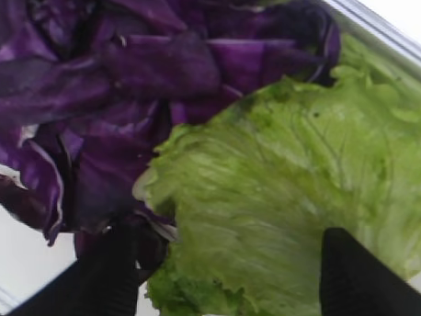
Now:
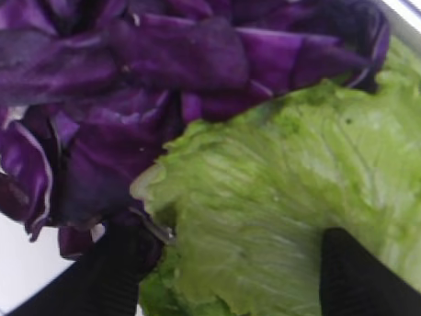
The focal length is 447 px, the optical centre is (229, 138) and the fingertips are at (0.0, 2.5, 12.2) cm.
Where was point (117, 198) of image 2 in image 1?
[122, 202]
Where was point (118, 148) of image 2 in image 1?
[118, 156]
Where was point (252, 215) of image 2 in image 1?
[238, 205]
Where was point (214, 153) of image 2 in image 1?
[198, 152]
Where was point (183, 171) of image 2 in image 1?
[174, 169]
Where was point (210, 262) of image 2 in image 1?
[208, 245]
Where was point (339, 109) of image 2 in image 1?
[306, 104]
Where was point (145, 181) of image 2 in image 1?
[142, 182]
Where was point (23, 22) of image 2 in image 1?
[28, 52]
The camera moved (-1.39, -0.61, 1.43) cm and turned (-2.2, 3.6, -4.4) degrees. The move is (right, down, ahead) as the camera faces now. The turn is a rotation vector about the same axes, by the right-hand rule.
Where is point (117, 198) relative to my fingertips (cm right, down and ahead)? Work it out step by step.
Same point in image 1: (122, 202)
Lens distortion: small
Corrected for the turn = (122, 202) rotated by (2.2, -3.6, 4.4) degrees = (88, 176)
Shift in x = 88 − 117 = -29 px
Pixels from centre = 88 − 229 = -141 px
Depth = (focal length × move right − pixels from centre × move ahead) / shift = (447 × (-1.39) − (-141) × 1.43) / (-29) = (-621.33 − (-201.63)) / (-29) = -419.7 / (-29) = 14.5 cm
Right of the camera = (x − centre x) × depth / focal length = (117 − 229) × 14.5 / 447 = -3.6 cm
Down from the camera = (y − centre y) × depth / focal length = (198 − 138) × 14.5 / 447 = 1.9 cm
From the fingertips = (right, down, depth) − fingertips = (-3.6, 1.9, 14.5) − (0.0, 2.5, 12.2) = (-3.6, -0.6, 2.3) cm
Between the fingers? no
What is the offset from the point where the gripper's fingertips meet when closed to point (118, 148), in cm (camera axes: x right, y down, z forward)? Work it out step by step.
Same point in image 1: (118, 156)
Lens distortion: small
Corrected for the turn = (118, 156) rotated by (2.2, -3.6, 4.4) degrees = (87, 129)
Shift in x = 87 − 118 = -31 px
Pixels from centre = 87 − 229 = -142 px
Depth = (focal length × move right − pixels from centre × move ahead) / shift = (447 × (-1.39) − (-142) × 1.43) / (-31) = (-621.33 − (-203.06)) / (-31) = -418.27 / (-31) = 13.5 cm
Right of the camera = (x − centre x) × depth / focal length = (118 − 229) × 13.5 / 447 = -3.4 cm
Down from the camera = (y − centre y) × depth / focal length = (148 − 138) × 13.5 / 447 = 0.3 cm
From the fingertips = (right, down, depth) − fingertips = (-3.4, 0.3, 13.5) − (0.0, 2.5, 12.2) = (-3.4, -2.2, 1.3) cm
Between the fingers? no
